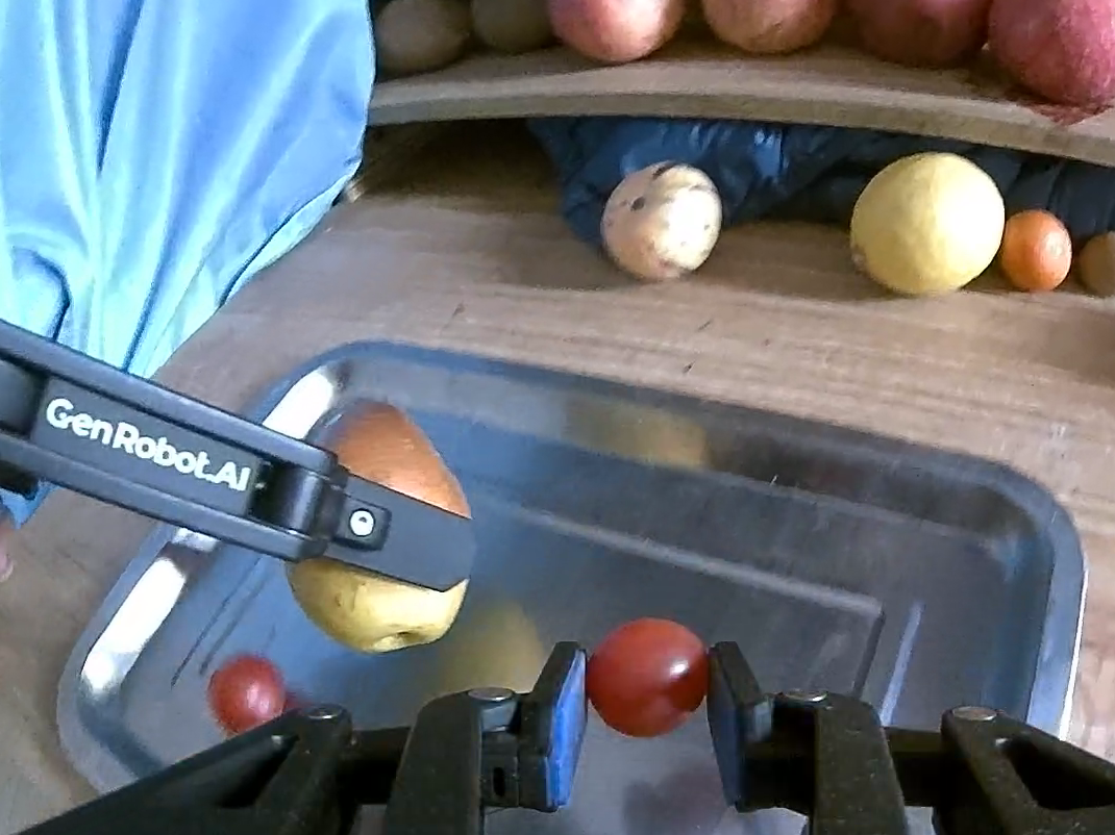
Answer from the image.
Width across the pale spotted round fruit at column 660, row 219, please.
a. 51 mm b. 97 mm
a

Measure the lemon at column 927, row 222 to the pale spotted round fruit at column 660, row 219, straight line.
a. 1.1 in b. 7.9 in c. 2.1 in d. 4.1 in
d

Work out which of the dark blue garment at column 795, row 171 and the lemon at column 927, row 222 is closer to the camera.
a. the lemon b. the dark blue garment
a

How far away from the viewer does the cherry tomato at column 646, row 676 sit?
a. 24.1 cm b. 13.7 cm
b

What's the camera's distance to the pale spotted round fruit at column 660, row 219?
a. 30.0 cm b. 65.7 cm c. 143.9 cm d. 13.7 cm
a

